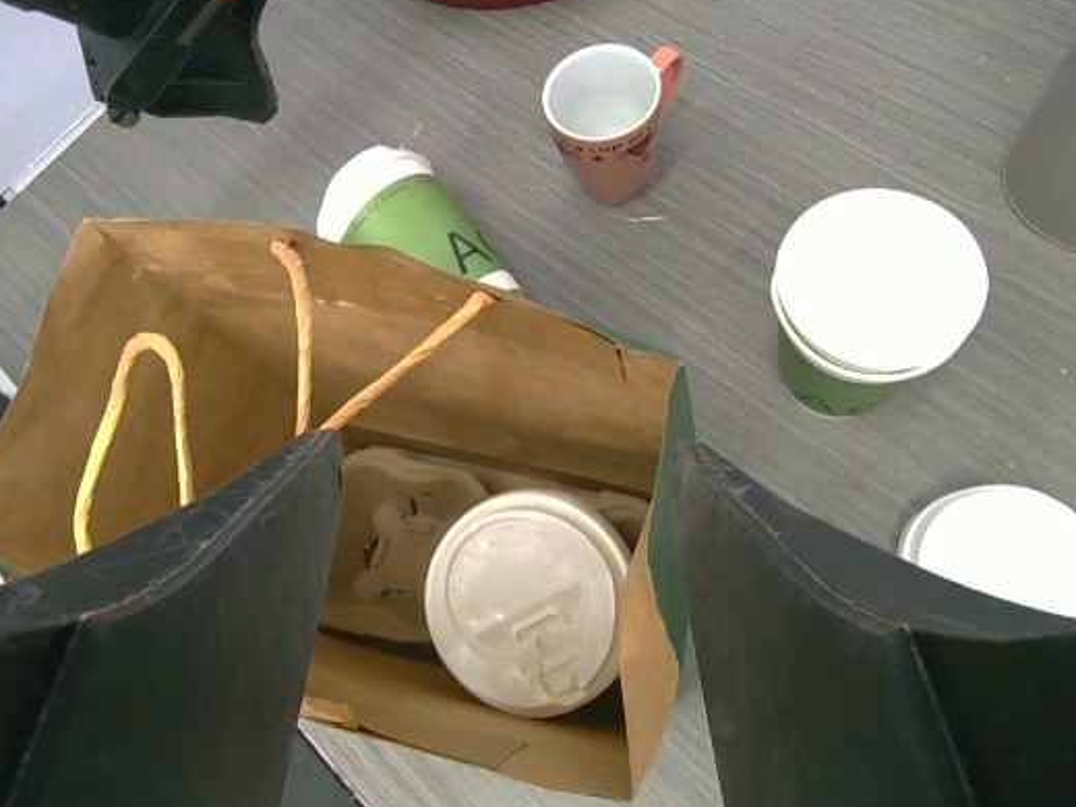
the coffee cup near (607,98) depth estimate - 50 centimetres.
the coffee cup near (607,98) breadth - 7 centimetres.
